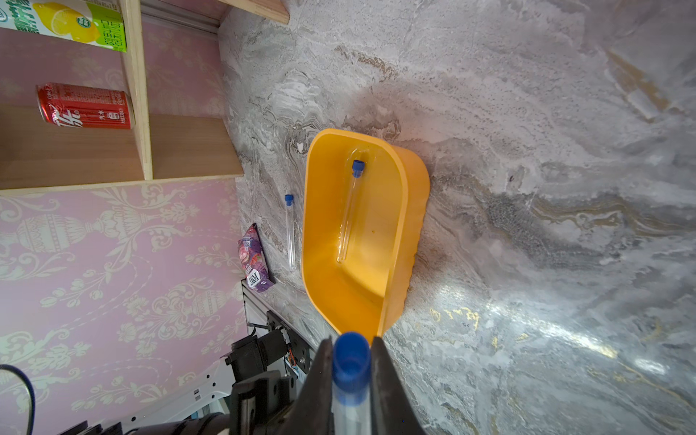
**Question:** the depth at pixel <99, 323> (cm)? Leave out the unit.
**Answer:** 62.0

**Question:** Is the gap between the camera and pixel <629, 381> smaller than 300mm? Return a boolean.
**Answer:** true

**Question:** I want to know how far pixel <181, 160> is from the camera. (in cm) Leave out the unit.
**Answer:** 60.0

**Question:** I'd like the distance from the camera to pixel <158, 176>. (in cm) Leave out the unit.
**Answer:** 54.8

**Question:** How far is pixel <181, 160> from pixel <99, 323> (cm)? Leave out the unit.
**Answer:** 44.5

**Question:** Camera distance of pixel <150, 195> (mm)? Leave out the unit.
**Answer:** 651

